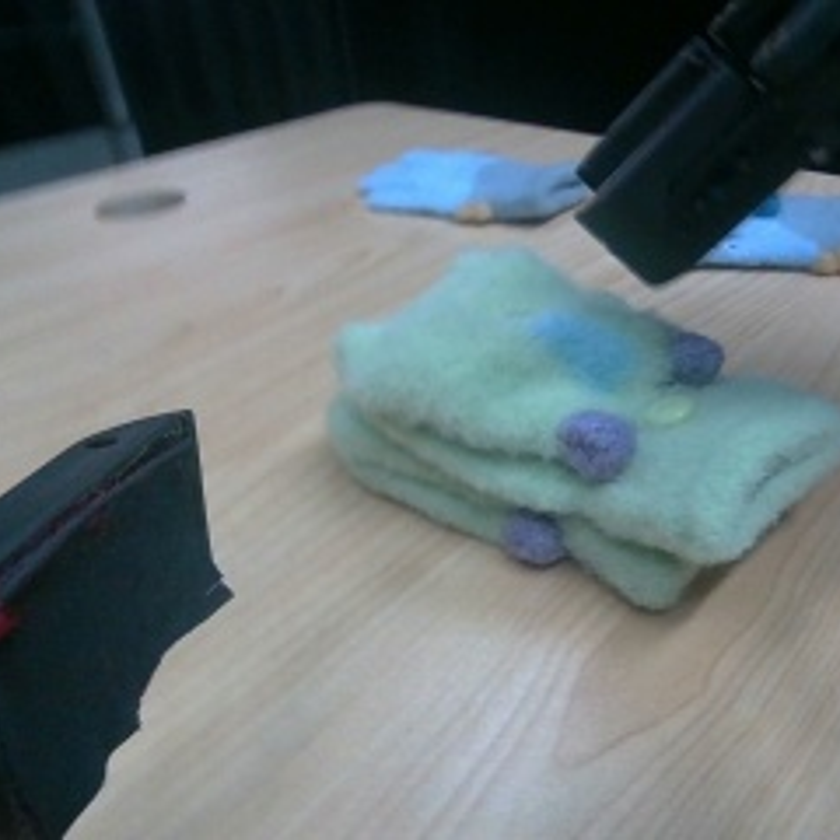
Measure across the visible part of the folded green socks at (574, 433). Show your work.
Real size ≈ 6.6 cm
Endpoints: (514, 558), (633, 312)
Size in pixels = √((633 − 514)² + (558 − 312)²) = 273 px
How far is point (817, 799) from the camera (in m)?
0.132
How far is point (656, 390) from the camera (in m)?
0.178
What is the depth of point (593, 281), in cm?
31.5
